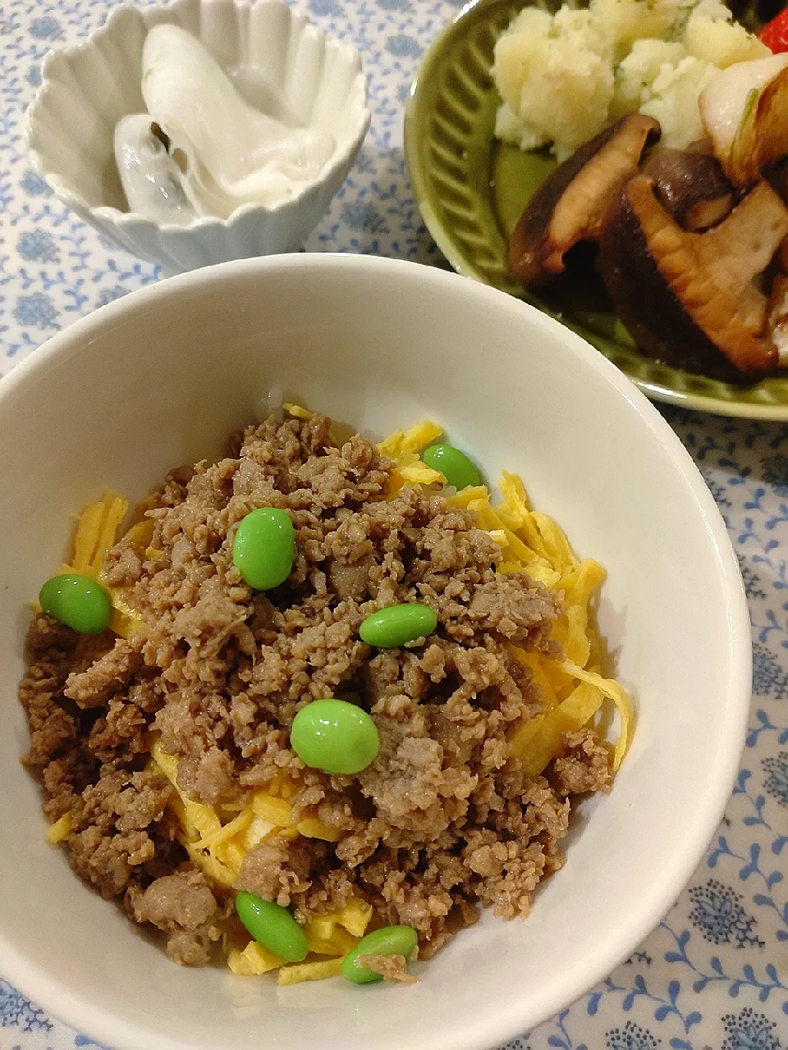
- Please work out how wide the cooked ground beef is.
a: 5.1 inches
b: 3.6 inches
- b
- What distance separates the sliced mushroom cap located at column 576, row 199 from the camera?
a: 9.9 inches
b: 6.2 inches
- a
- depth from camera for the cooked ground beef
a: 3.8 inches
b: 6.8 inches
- b
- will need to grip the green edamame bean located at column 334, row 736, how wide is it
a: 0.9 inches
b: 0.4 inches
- b
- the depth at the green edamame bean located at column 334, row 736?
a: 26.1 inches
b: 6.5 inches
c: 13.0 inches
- b
